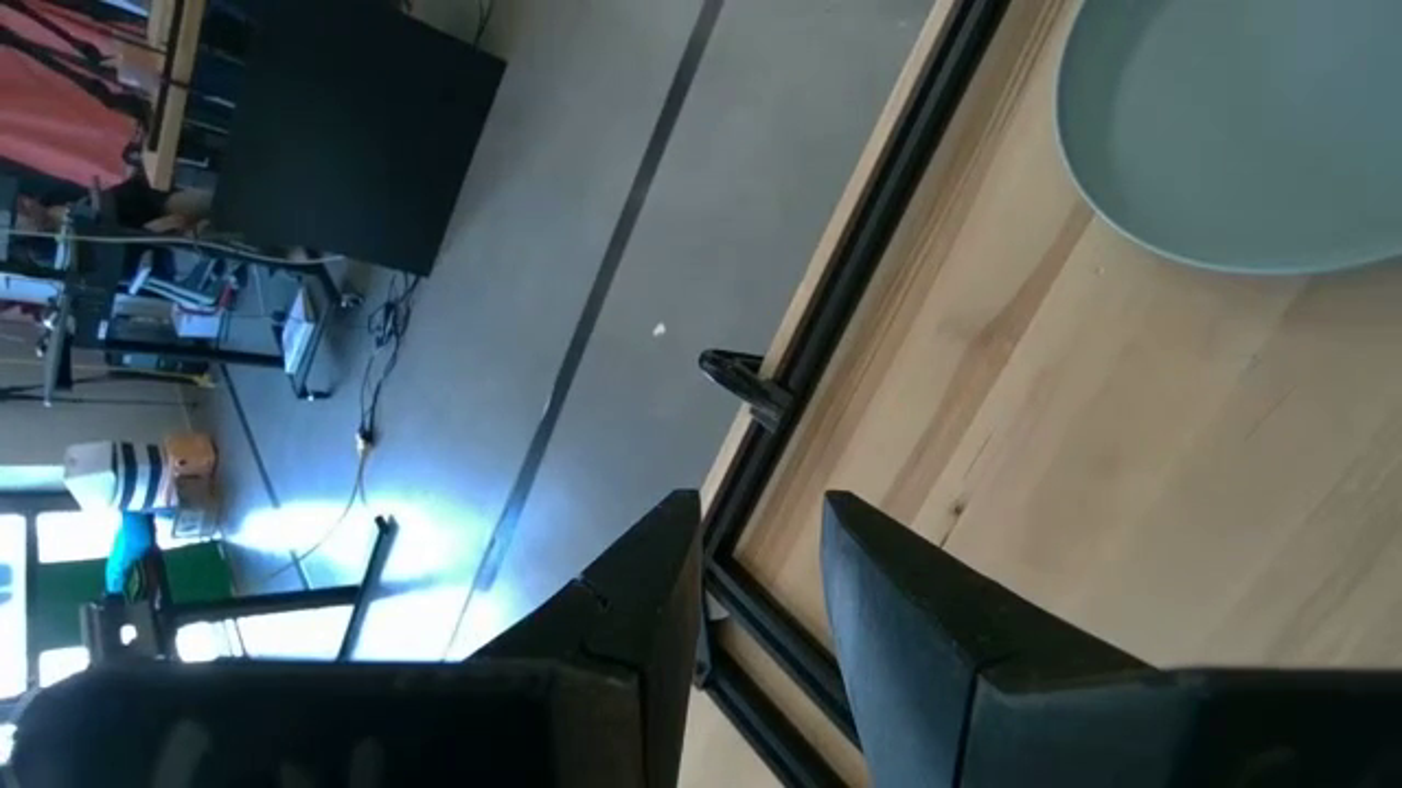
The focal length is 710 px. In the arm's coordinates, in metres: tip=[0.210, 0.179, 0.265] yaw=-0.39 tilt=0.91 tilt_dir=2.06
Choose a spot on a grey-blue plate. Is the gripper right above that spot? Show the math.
Grey-blue plate: at (1230, 97)
Going straight down, the gripper lands at: (1184, 522)
Error right in the image ≈ 0.037 m
Error up in the image ≈ 0.180 m
Image right, in the arm's axes = (cos(yaw), sin(yaw)) = (cos(-0.39), sin(-0.39)) = (0.925, -0.380)
Image up, in the arm's axes = (-sin(yaw), cos(yaw)) = (0.380, 0.925)
Move = error right × image right + error up × image up = 0.037 × (0.925, -0.380) + 0.180 × (0.380, 0.925) = (0.103, 0.152) m
Goal = tip + move = (0.210, 0.179) + (0.103, 0.152) = (0.313, 0.331) m
Length of the move = √(0.103² + 0.152²) = 0.184 m
Lined up (within 0.02 m)? 0.184 ≥ 0.02, so no
